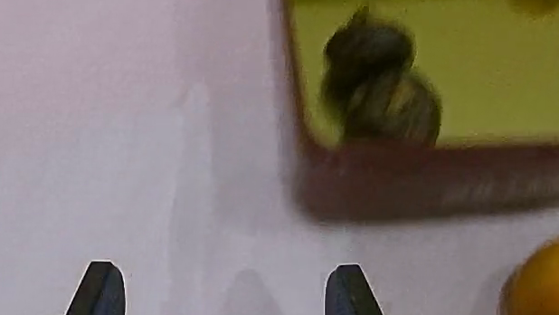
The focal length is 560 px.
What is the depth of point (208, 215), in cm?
21.8
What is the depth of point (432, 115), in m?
0.207
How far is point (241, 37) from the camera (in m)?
0.268
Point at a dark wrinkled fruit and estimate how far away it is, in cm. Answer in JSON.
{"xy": [397, 105], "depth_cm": 20.5}
